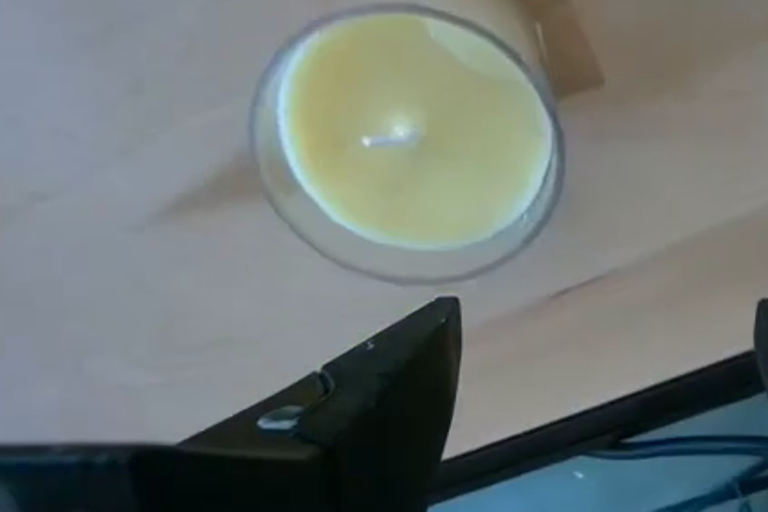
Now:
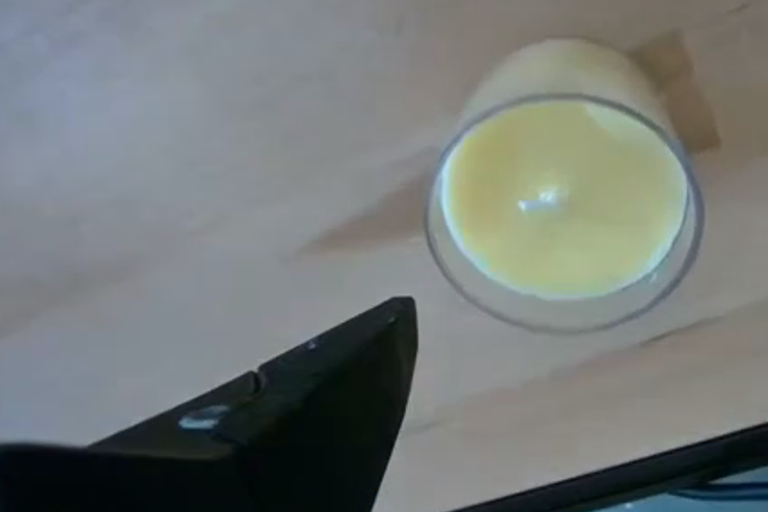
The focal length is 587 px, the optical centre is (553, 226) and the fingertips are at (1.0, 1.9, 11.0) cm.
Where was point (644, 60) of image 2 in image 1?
out of view
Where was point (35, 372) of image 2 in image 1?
out of view
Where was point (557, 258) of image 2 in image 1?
[419, 203]
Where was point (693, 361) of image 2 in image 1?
[598, 316]
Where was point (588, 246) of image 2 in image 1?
[451, 187]
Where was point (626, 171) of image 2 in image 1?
[483, 104]
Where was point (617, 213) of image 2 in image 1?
[479, 150]
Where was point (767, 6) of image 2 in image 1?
out of view
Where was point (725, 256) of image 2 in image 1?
[615, 204]
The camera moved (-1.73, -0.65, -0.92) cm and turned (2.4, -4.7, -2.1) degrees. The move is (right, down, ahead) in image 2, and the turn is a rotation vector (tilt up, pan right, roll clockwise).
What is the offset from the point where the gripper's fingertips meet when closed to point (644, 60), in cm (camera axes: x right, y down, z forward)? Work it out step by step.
Match in image 1: out of view, so can't triangulate
Depth ~ 13.2 cm
Right of the camera = (x - centre x) * depth / focal length = (644 - 553) * 13.2 / 587 = 2.0 cm
Down from the camera = (y - centre y) * depth / focal length = (60 - 226) * 13.2 / 587 = -3.7 cm
Offset = (right, down, depth) - fingertips = (2.0, -3.7, 13.2) - (1.0, 1.9, 11.0) = (1.0, -5.6, 2.2) cm
Would closing now pinch that exact spot? no
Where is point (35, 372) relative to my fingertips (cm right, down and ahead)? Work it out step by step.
Match in image 1: out of view, so can't triangulate
Depth ~ 19.5 cm
Right of the camera ~ -17.5 cm
Down from the camera ~ 4.9 cm
Offset = (right, down, depth) - fingertips = (-17.5, 4.9, 19.5) - (1.0, 1.9, 11.0) = (-18.5, 3.0, 8.5) cm
Would closing now pinch that exact spot? no
